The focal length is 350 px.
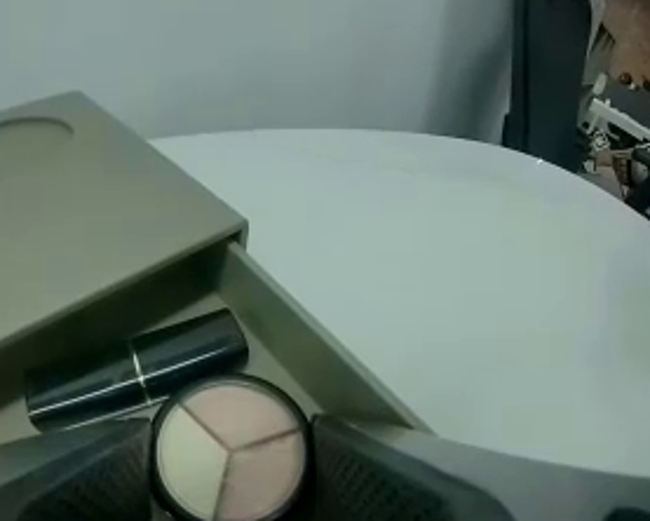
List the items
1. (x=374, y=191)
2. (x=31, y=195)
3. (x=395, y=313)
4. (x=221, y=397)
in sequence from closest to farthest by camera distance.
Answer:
1. (x=221, y=397)
2. (x=31, y=195)
3. (x=395, y=313)
4. (x=374, y=191)

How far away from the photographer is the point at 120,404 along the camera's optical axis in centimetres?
10.5

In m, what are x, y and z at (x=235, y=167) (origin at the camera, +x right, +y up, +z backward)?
(-0.069, 0.074, -0.269)

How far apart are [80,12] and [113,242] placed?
0.211 metres

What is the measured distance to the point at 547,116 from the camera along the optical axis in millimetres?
568

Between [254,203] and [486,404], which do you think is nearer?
[486,404]

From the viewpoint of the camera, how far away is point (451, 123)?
2.424ft

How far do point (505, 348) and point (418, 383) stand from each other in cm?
6.3

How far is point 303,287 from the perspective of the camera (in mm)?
194

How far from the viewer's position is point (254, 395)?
0.311 feet

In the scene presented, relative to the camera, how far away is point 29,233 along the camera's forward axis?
109 millimetres

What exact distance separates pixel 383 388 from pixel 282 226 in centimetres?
13.8

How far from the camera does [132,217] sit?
5.01 inches

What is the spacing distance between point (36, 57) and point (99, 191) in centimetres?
16.0

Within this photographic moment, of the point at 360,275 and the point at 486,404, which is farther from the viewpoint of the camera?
the point at 360,275

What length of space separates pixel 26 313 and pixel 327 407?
0.111 meters

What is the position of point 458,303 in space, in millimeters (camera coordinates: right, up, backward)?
(79, -25, -212)

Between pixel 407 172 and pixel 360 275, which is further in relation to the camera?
pixel 407 172

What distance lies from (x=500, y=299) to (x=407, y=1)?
433 millimetres

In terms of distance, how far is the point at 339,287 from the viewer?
200 mm

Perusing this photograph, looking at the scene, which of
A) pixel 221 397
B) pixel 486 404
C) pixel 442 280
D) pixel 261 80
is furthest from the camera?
pixel 261 80

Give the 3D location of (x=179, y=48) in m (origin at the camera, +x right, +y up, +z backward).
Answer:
(-0.117, 0.186, -0.258)

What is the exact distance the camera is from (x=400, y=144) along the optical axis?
358mm
